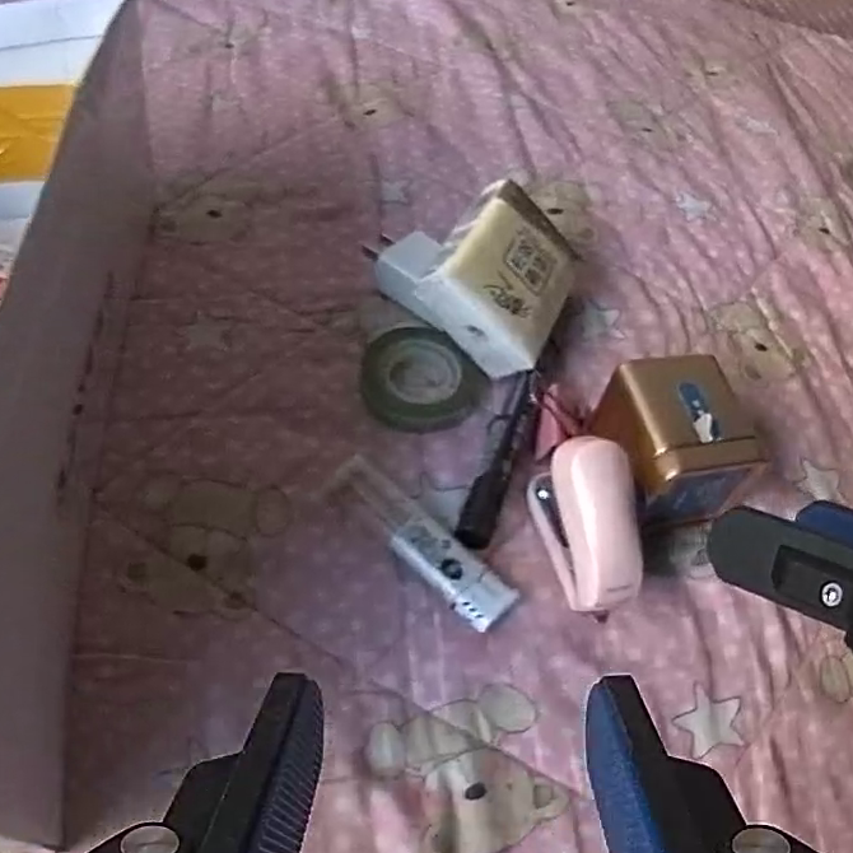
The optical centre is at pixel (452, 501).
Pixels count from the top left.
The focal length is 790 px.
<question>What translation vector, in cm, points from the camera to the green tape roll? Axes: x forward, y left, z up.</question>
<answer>[32.1, 1.1, 4.6]</answer>
